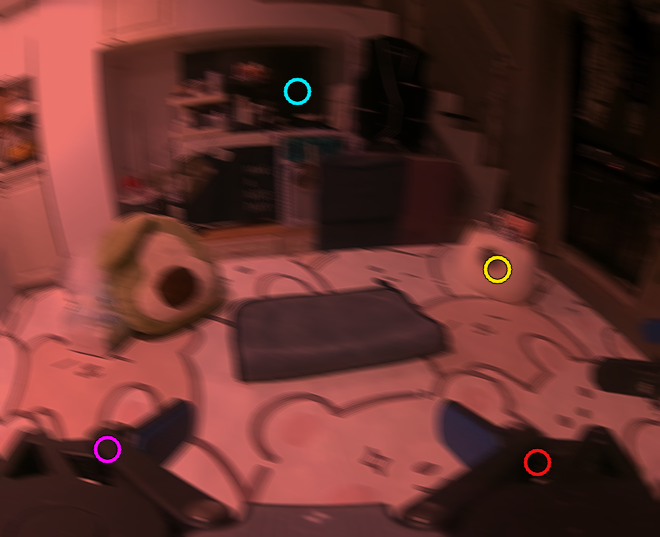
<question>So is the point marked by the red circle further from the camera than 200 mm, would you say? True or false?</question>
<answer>False</answer>
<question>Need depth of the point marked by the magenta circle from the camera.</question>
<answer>71 mm</answer>
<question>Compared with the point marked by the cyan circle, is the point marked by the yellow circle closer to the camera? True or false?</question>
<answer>True</answer>
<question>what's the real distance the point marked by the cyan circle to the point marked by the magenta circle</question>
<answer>2581 mm</answer>
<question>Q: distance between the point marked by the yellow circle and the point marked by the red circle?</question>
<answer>614 mm</answer>
